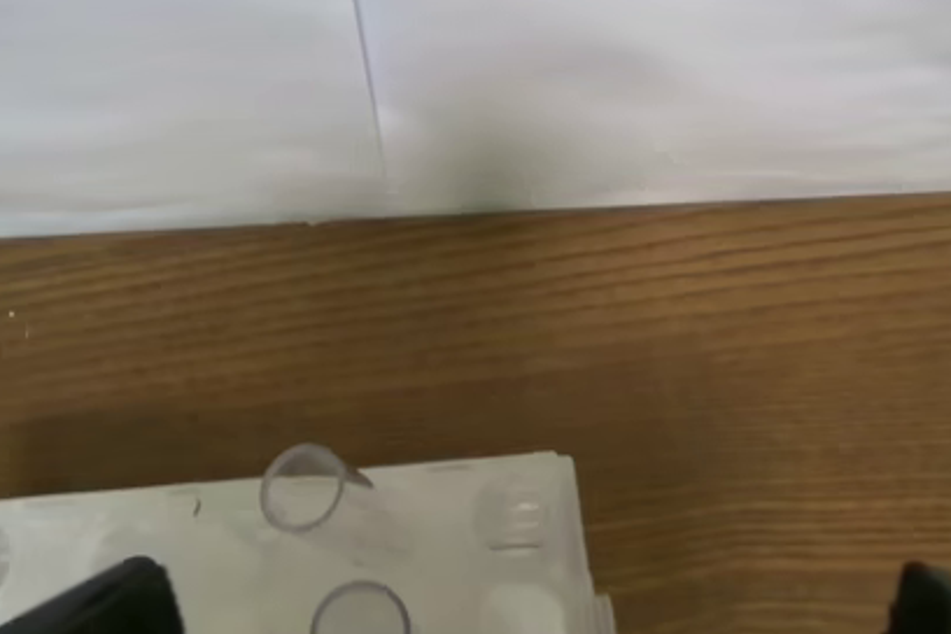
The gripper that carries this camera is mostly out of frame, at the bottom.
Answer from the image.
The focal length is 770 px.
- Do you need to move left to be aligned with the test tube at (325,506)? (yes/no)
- Yes.
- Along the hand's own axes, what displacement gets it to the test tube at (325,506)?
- Left by 2.0 inches, down by 1.6 inches and forward by 2.8 inches.
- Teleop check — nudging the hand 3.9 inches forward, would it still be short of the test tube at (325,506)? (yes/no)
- No.
